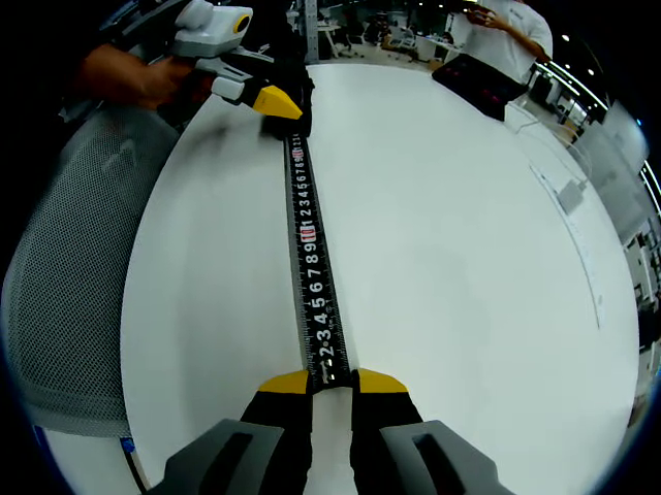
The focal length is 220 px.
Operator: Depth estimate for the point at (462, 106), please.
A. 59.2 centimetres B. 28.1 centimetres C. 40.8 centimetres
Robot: B
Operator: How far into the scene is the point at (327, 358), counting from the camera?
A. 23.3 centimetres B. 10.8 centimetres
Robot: B
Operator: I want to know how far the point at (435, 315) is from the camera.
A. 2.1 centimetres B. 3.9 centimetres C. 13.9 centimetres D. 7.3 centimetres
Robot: C
